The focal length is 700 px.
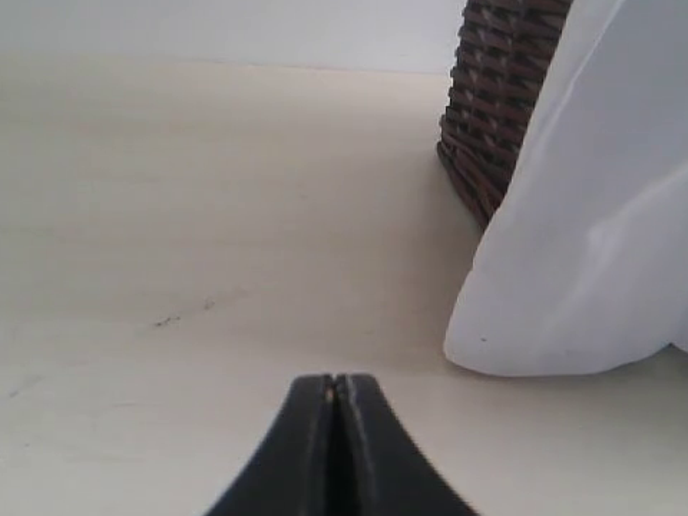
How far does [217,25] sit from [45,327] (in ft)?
1.17

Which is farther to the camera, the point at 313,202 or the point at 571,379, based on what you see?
the point at 313,202

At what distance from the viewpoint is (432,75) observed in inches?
26.43

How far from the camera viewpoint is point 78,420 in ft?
1.03

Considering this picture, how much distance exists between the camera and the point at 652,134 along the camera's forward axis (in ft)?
0.95

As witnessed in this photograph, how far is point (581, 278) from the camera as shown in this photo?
330 millimetres

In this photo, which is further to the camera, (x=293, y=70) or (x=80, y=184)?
(x=293, y=70)

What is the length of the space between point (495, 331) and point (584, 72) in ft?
0.43

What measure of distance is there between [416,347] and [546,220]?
10.3cm

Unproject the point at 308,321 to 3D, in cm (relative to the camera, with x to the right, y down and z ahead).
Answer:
(-1.9, 3.5, 38.3)

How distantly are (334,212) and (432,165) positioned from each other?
10.6 cm

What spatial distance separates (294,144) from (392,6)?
18.2 cm

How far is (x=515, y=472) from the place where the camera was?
320 millimetres

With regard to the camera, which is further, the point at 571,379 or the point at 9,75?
the point at 9,75

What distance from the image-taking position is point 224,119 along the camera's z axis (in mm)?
557

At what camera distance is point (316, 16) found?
24.58 inches

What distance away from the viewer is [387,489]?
8.1 cm

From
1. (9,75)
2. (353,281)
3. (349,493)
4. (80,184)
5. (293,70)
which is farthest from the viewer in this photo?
(293,70)

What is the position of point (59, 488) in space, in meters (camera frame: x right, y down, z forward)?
(-0.116, 0.093, 0.289)

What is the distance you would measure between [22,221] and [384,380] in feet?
0.79

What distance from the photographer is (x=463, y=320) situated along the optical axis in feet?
1.15

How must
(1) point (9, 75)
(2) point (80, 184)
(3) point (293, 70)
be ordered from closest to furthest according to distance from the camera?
(2) point (80, 184) < (1) point (9, 75) < (3) point (293, 70)

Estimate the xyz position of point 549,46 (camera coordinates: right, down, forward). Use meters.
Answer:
(0.116, -0.120, 0.401)
